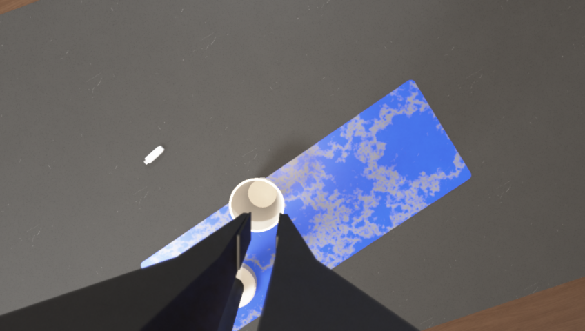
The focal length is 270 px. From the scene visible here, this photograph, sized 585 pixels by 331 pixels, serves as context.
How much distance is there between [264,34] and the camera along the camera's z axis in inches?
19.36

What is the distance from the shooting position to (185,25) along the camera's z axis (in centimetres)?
48.8

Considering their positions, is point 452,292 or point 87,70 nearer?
point 87,70

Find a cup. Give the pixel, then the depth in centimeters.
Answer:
(258, 203), 51.9 centimeters

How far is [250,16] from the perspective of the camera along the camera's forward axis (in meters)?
0.49

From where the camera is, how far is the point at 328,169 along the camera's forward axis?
0.52 metres

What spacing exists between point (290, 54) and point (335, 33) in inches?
3.65

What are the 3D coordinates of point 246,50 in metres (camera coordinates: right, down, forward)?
(-0.085, -0.214, 0.494)

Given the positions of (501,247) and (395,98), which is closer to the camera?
(395,98)

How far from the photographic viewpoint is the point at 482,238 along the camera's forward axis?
53.9 cm

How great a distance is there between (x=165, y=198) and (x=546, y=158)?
2.474ft

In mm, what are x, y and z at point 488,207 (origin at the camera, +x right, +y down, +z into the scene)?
(394, 84, 532)

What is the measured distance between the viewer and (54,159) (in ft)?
1.67

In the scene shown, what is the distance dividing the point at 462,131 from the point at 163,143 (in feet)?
1.90

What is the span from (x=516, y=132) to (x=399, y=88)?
0.815ft

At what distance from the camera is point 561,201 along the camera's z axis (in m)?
0.53

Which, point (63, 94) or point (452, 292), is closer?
point (63, 94)

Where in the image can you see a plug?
(154,154)

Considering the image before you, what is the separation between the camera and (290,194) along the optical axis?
1.712 ft
